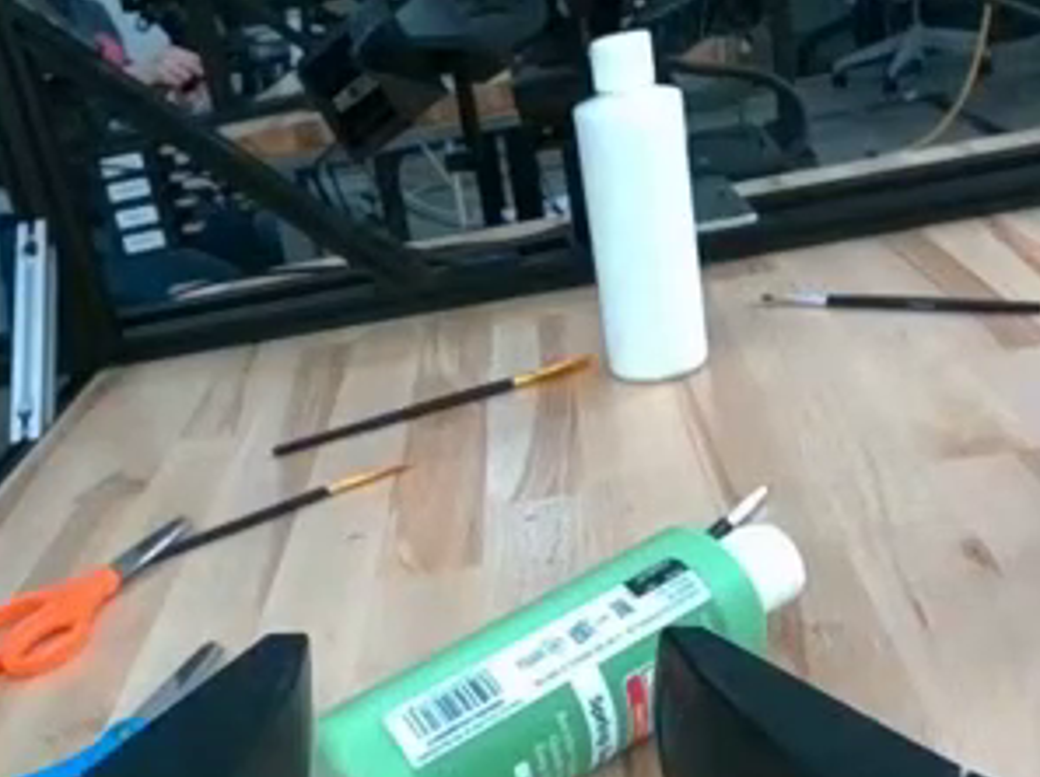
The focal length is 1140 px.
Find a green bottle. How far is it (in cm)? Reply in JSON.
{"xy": [509, 715], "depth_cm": 29.9}
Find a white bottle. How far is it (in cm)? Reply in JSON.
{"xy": [632, 134], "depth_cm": 51.8}
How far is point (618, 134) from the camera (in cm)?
52.0
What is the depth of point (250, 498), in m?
0.548
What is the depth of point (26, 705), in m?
0.430
